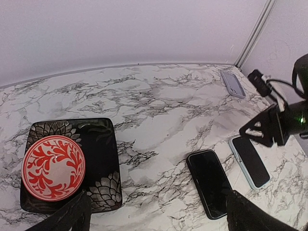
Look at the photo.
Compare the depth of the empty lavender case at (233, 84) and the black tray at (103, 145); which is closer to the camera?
the black tray

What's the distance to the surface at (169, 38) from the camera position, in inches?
20.8 in

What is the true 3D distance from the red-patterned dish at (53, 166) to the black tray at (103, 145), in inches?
4.3 in

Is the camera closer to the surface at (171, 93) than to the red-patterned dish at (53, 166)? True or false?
false

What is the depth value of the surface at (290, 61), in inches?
20.0 in

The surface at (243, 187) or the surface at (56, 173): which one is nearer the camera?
the surface at (56, 173)

